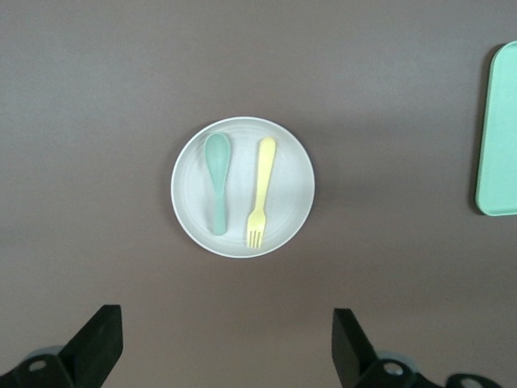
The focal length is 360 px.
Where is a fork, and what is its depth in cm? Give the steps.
Position in the image: (262, 189)
Opposite edges: (253, 248), (268, 137)
Apparent span = sqrt((268 - 253)^2 + (248 - 137)^2) = 112 px
True span ≈ 16.4 cm
Depth = focal length * true span / apparent span = 360 * 16.4 / 112 = 52.7 cm
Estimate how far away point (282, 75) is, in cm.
49.4
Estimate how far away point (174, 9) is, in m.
0.46
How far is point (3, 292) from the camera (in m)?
0.51
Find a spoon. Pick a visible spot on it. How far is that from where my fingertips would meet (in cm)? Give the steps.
Where the fingertips would meet: pixel (227, 328), depth ≈ 16.4 cm
Spoon: pixel (218, 180), depth ≈ 49.8 cm
Forward = object depth - fingertip depth = 49.8 - 16.4 = 33.4 cm
Right of the fingertips ≈ -3.4 cm
Down from the fingertips ≈ -8.0 cm
Straight-line distance = sqrt(forward^2 + right^2 + down^2) = sqrt(33.4^2 + (-3.4)^2 + (-8.0)^2) = 34.5 cm
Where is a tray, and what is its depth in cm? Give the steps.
Position in the image: (512, 141)
Opposite edges: (508, 43), (508, 214)
Apparent span = 214 - 43 = 171 px
True span ≈ 26.5 cm
Depth = focal length * true span / apparent span = 360 * 26.5 / 171 = 55.8 cm
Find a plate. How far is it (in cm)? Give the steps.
Position in the image: (243, 236)
Opposite edges: (171, 187), (315, 187)
Apparent span = 315 - 171 = 144 px
True span ≈ 20.4 cm
Depth = focal length * true span / apparent span = 360 * 20.4 / 144 = 51.0 cm
